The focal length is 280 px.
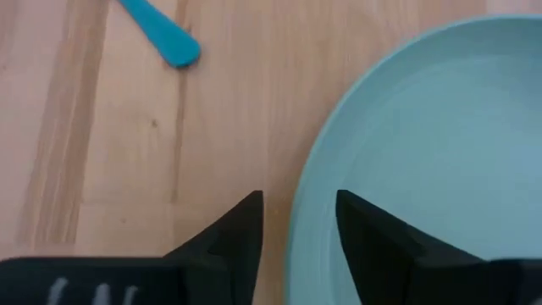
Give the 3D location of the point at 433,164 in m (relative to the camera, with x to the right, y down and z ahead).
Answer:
(0.085, 0.006, 0.144)

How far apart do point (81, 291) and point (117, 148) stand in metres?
0.114

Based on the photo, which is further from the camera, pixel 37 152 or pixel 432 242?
pixel 37 152

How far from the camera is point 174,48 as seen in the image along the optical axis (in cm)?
14.5

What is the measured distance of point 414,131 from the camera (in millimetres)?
144

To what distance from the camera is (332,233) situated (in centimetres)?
12.3

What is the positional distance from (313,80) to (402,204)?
79mm

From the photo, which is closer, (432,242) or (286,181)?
(432,242)

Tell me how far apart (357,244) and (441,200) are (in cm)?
8.5

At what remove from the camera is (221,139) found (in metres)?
0.142

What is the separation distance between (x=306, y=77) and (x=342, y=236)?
9.0cm

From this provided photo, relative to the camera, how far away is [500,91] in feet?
0.494

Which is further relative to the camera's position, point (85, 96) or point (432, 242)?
point (85, 96)

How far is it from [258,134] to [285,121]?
0.053ft

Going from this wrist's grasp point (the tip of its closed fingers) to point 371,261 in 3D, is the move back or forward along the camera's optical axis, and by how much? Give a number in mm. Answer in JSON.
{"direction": "back", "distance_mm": 34}

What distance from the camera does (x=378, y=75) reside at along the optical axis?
5.24 inches

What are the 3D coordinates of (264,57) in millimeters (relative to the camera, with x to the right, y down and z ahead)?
(-4, -53, 152)

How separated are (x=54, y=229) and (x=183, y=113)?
8.0cm

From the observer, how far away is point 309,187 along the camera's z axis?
11.9 centimetres

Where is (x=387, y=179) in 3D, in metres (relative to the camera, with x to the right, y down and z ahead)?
(0.057, 0.013, 0.134)

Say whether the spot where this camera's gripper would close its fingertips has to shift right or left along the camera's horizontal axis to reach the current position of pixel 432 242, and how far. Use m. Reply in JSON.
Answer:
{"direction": "right", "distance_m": 0.028}

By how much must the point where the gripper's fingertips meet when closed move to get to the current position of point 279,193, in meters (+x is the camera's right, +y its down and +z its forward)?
(-0.006, 0.002, 0.030)

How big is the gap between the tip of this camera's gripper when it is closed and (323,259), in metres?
0.032

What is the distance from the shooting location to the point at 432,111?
0.478 ft

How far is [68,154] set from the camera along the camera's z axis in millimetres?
134
